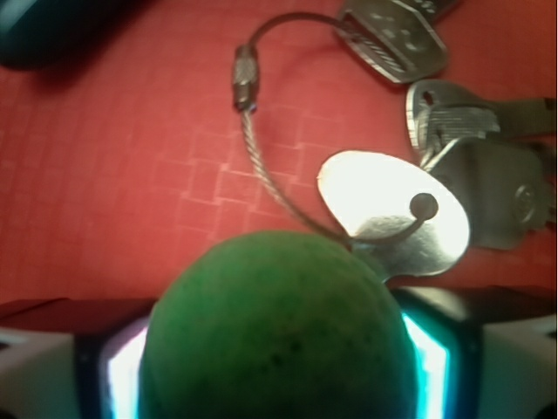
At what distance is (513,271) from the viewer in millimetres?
62

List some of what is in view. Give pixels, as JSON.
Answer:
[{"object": "ball", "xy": [275, 332]}]

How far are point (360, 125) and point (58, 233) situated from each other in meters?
0.081

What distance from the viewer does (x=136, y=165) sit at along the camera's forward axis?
72mm

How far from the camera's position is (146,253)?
0.070 m

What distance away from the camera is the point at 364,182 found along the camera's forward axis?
6.3cm

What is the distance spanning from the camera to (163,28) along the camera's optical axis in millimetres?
75

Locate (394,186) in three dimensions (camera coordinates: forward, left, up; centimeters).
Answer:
(6.2, -2.8, 0.6)

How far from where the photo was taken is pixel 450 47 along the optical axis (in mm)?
67

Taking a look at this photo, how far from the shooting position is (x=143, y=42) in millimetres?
75

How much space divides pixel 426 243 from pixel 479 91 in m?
0.041

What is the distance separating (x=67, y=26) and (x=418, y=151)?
8.9 cm

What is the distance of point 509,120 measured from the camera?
0.206ft

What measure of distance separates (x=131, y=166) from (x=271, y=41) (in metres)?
0.048

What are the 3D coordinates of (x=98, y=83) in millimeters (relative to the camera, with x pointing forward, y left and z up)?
(76, 46, 36)
